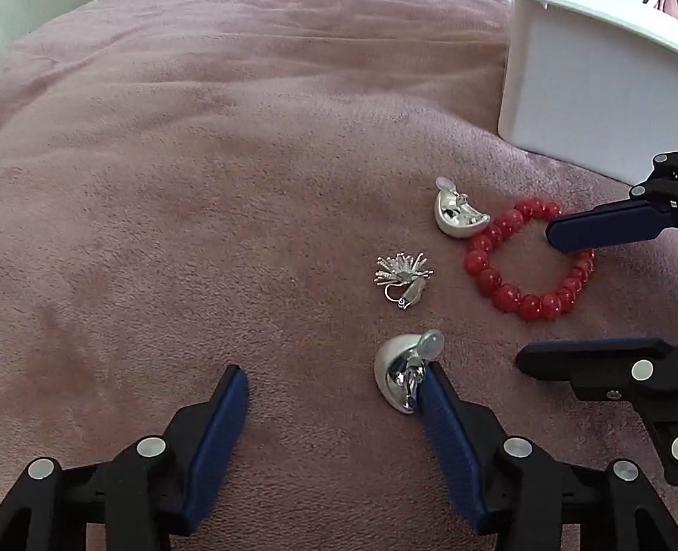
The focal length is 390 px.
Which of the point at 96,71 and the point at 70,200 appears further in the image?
the point at 96,71

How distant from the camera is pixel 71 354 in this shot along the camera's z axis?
0.112 meters

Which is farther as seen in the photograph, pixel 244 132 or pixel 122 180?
pixel 244 132

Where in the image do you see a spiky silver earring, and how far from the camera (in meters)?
[404,276], 0.136 meters

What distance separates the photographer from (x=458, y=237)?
0.156m

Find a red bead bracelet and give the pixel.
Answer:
(528,270)

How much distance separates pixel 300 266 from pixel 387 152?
0.085 metres

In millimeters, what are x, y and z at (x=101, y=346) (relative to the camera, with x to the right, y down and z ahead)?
(-82, 25, 116)

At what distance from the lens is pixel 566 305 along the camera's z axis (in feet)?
0.443

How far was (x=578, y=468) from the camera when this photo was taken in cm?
6.9

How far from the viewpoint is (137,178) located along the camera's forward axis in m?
0.163

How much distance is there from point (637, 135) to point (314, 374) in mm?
214

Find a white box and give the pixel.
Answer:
(611, 92)

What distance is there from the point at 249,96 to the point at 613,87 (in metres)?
0.214

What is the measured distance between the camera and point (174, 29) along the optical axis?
303 mm

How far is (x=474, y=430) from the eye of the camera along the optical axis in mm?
82

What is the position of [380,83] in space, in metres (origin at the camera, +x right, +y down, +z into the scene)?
(0.030, -0.136, 0.251)

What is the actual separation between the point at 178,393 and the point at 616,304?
0.172 metres

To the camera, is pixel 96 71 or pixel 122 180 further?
pixel 96 71

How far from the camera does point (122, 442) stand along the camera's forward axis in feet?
0.322
